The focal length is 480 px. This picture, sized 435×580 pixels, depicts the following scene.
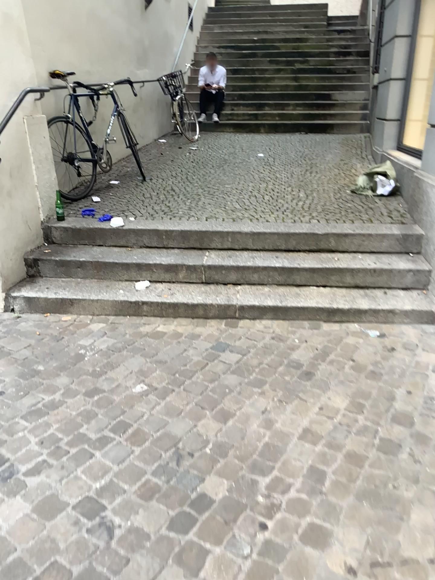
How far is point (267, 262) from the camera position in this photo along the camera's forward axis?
10.3 ft

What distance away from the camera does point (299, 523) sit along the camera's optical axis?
156cm

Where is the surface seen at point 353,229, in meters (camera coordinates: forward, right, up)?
(3.39, 0.97, 0.39)

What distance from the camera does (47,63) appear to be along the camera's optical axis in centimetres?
368

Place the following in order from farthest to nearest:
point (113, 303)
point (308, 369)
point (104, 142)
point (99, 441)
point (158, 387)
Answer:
point (104, 142), point (113, 303), point (308, 369), point (158, 387), point (99, 441)

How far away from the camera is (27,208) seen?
10.6 ft

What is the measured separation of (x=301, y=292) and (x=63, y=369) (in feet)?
4.87

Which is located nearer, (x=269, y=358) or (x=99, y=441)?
(x=99, y=441)

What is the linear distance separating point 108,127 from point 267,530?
4088mm

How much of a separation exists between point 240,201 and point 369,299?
165 cm

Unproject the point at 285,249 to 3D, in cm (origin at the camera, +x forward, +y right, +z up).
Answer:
(335, 48, 24)

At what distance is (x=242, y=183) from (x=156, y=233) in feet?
5.22

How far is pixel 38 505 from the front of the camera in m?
1.63

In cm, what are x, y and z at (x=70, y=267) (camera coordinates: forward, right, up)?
(331, -101, 11)

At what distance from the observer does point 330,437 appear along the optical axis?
6.36 ft

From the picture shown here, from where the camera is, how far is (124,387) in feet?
7.47

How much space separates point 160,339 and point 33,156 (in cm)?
164

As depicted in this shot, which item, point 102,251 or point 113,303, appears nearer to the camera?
point 113,303

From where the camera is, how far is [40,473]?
177 cm

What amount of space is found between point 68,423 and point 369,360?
1518 mm

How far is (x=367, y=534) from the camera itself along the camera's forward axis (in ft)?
4.97

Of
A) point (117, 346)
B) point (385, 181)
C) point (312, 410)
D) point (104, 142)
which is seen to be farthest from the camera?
point (104, 142)

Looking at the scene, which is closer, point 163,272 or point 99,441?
point 99,441
